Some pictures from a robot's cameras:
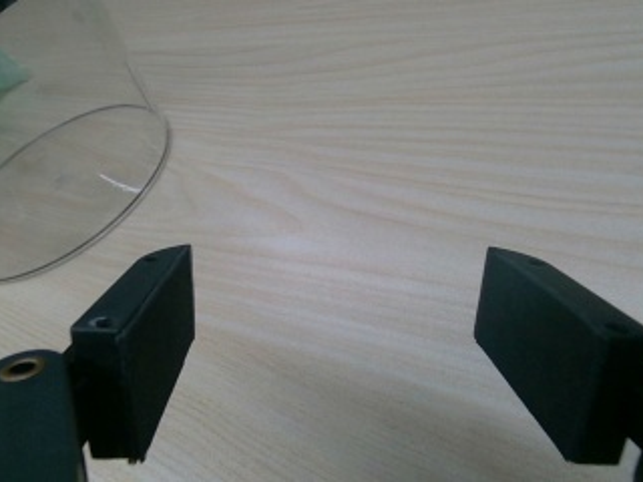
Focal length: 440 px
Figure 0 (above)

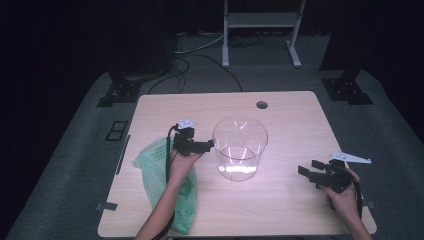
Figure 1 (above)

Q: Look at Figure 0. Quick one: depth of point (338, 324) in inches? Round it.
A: 6 inches
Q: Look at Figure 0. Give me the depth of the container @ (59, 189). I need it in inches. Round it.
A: 10 inches
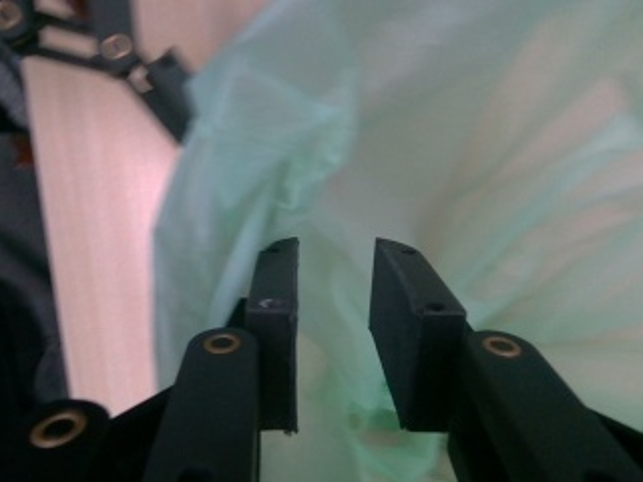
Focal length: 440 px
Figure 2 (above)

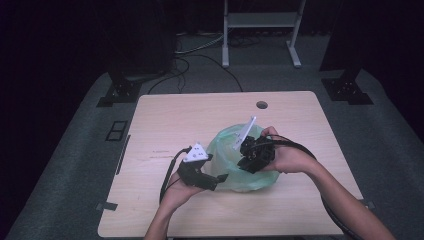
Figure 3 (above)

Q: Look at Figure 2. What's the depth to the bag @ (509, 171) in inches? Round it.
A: 9 inches
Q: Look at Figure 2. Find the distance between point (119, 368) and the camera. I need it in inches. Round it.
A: 9 inches
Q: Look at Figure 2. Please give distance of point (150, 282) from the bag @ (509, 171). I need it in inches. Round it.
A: 8 inches
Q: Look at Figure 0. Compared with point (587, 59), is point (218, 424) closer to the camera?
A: yes
